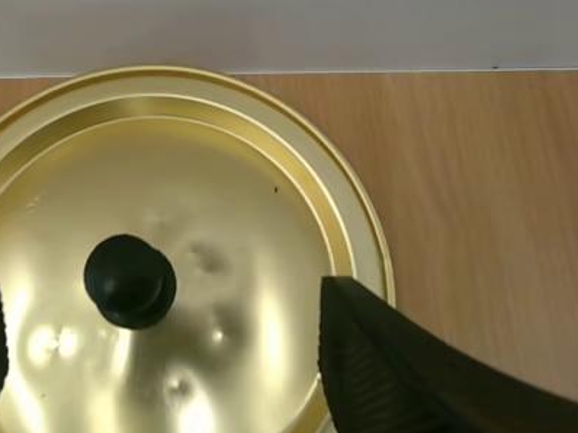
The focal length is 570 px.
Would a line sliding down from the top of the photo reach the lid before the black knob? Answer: no
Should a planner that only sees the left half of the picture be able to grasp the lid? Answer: yes
